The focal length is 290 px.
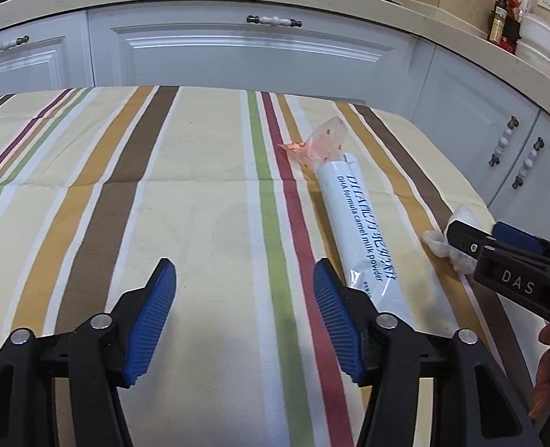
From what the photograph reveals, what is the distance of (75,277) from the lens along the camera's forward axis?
147 millimetres

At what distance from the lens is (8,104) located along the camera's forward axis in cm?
28.3

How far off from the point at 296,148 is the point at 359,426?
9.32 inches

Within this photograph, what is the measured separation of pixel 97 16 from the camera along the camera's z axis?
1.245ft

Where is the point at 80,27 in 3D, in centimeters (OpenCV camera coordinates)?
(-37.2, -37.6, 37.6)

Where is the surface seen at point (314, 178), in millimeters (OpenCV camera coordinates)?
(35, -39, 253)

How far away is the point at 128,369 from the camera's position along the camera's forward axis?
63 millimetres

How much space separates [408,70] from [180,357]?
2.723 feet

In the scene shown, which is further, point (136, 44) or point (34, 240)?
point (136, 44)

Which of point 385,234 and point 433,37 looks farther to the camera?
point 433,37

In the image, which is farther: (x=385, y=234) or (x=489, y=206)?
(x=489, y=206)

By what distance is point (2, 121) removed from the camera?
0.249 meters

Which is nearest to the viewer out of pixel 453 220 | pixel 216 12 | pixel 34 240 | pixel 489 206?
pixel 34 240

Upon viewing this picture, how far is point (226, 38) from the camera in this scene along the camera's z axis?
505 mm

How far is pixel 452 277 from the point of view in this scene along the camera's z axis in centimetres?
19.5

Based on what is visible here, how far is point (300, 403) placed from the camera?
12.6 centimetres

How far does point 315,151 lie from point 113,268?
19.2cm

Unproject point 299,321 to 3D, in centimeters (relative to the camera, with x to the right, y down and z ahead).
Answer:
(1.5, 5.5, 15.9)

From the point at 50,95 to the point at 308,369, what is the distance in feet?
1.572

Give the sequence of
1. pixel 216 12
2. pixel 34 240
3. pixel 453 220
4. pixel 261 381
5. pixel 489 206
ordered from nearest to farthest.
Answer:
1. pixel 261 381
2. pixel 34 240
3. pixel 453 220
4. pixel 216 12
5. pixel 489 206

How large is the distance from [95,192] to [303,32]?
556 mm

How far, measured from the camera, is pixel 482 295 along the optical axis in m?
0.186

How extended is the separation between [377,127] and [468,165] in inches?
14.50
